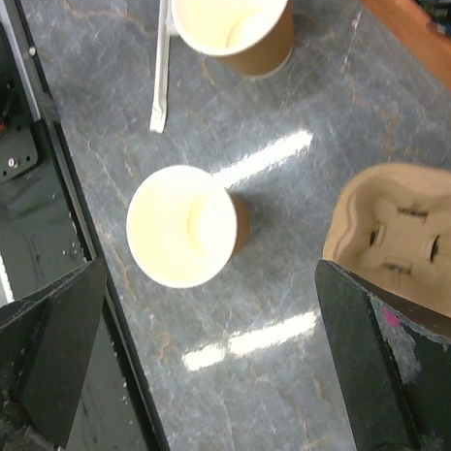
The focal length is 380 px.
How far do the fingertips need to slide left or right to match up with the brown pulp carrier at pixel x=419, y=238?
(A) left 160 millimetres
(B) right 160 millimetres
(B)
I want to know how far the brown pulp carrier at pixel x=419, y=238 is from the camera.
(A) 290 millimetres
(B) 158 millimetres
(C) 532 millimetres
(A)
